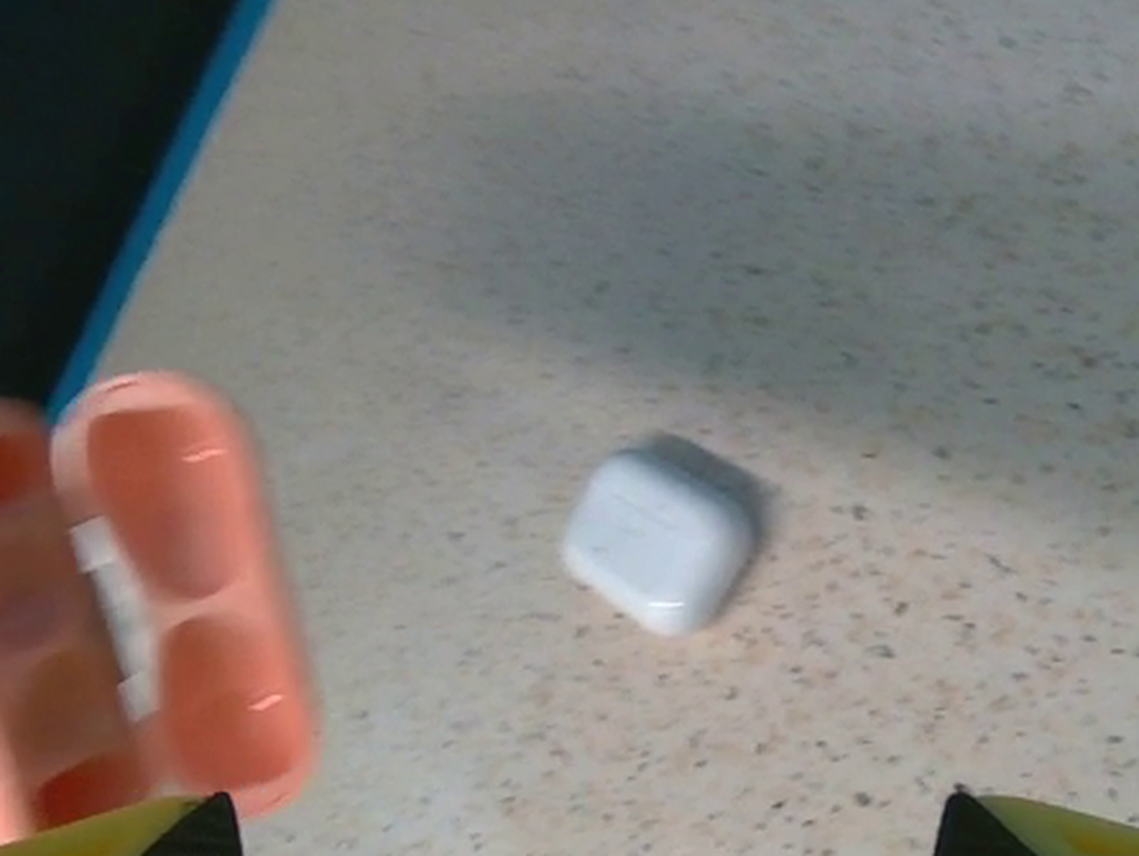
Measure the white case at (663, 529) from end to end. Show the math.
Real size ≈ 4.2 cm
Opposite edges: (621, 608), (692, 478)
Apparent size = √((692 − 621)² + (608 − 478)²) = 148 px
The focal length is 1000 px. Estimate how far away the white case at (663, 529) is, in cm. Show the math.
Distance from the camera = focal length × real size ÷ apparent size = 1000 × 4.2 ÷ 148 = 28.4 cm
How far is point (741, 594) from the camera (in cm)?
28.5
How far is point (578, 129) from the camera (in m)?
0.398
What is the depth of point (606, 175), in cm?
37.8
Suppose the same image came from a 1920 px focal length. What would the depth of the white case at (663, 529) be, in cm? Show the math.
Distance from the camera = focal length × real size ÷ apparent size = 1920 × 4.2 ÷ 148 = 54.5 cm
